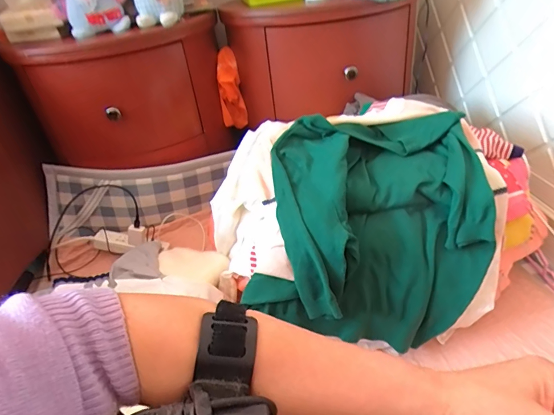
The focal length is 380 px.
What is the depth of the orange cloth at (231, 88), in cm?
114.2
